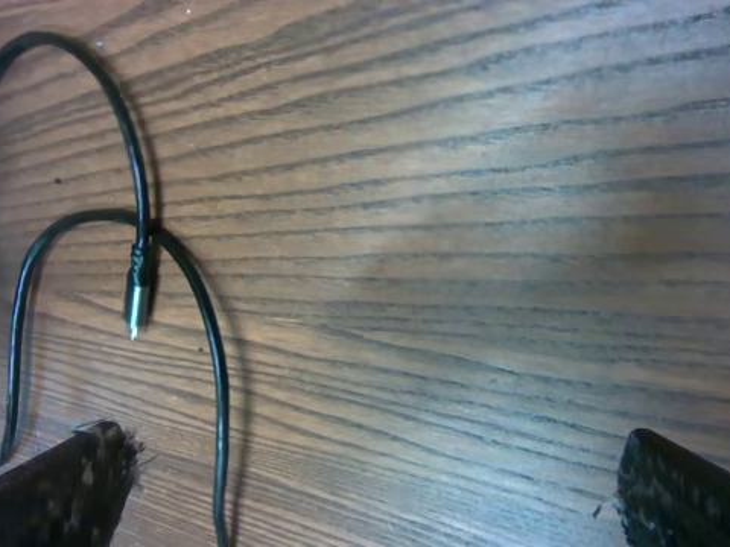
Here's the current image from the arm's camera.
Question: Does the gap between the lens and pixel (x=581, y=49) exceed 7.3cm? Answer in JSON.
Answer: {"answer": true}

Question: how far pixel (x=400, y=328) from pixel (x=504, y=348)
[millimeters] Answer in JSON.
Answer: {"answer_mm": 35}

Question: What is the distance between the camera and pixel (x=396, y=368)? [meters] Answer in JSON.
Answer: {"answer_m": 0.172}

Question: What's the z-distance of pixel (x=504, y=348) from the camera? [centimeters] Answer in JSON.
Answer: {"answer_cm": 15.4}

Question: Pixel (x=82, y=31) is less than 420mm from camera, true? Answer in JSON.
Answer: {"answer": true}

